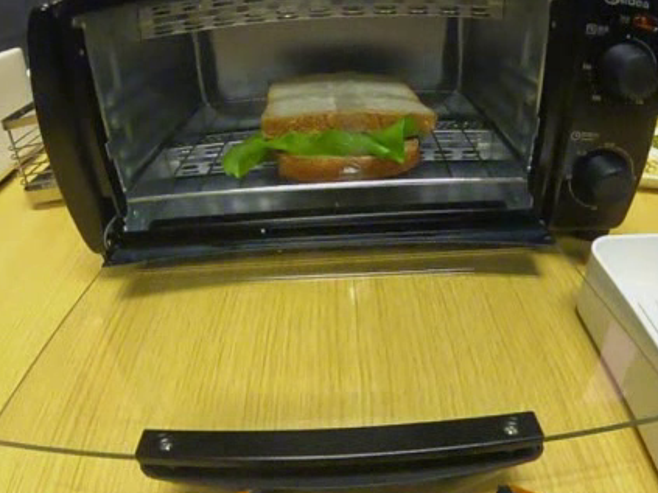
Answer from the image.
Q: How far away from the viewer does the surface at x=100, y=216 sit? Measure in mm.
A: Around 274 millimetres.
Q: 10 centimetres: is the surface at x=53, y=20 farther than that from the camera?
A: Yes.
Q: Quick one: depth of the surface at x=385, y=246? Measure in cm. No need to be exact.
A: Around 28 centimetres.
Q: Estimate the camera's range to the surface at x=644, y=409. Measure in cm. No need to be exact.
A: Around 16 centimetres.
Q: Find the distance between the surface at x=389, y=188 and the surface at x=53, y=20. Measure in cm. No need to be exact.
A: Around 21 centimetres.
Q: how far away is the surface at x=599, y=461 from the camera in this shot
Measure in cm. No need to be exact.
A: Around 15 centimetres.
